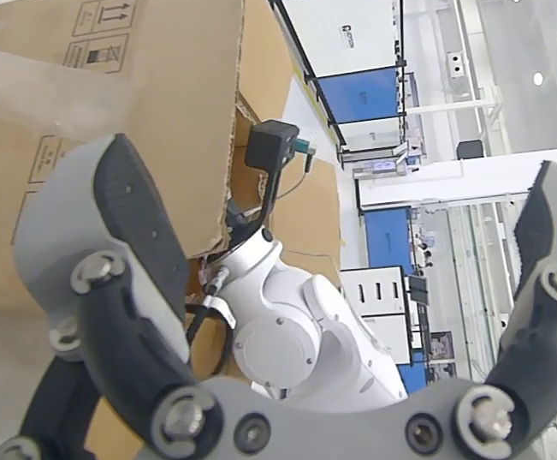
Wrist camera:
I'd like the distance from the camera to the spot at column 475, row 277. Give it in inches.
250.3

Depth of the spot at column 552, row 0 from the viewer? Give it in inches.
181.2

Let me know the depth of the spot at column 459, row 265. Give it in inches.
252.7

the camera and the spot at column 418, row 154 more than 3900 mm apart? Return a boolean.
true

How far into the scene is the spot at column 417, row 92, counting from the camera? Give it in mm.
5883

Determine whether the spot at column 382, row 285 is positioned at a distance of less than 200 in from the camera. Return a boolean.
true

